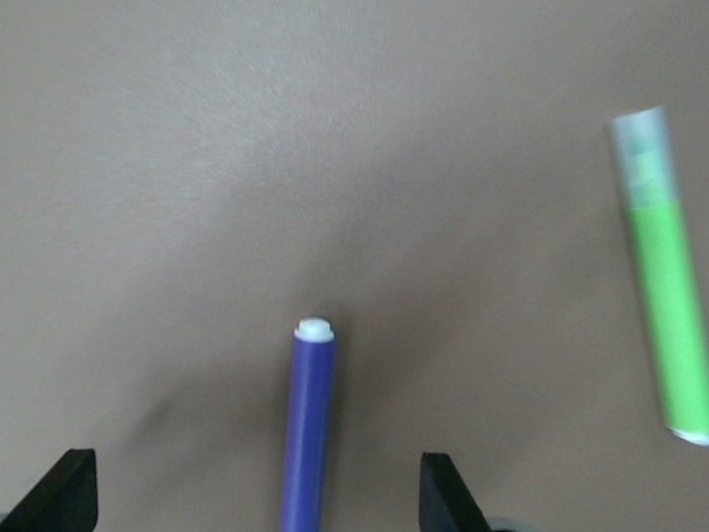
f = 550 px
Query: If the camera image is displayed rotated a half-turn, which side, right or left, would the green pen near (691,406) be on relative to the purple pen near (313,337)? Return JSON.
Result: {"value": "left"}
Query: Which way could the green pen near (691,406) slide in the image and risk hitting the purple pen near (313,337), right or left? Return JSON.
Result: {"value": "left"}
